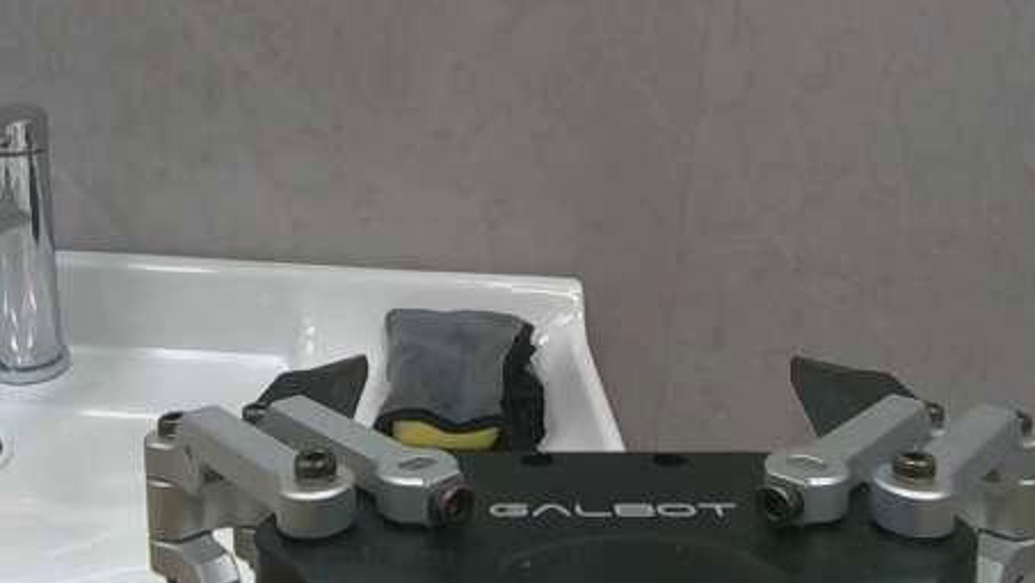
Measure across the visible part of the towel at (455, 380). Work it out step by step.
Real size ≈ 10.4 cm
Endpoints: (382, 380), (540, 380)
Size in pixels = 540 - 382 = 158 px
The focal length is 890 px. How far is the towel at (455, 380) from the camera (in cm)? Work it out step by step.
Depth = focal length * real size / size in pixels = 890 * 10.4 / 158 = 58.6 cm
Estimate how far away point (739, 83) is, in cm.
71.9
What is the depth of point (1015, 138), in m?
0.75
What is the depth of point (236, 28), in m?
0.67
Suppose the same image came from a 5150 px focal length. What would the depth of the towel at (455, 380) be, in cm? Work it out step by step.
Depth = focal length * real size / size in pixels = 5150 * 10.4 / 158 = 339.0 cm
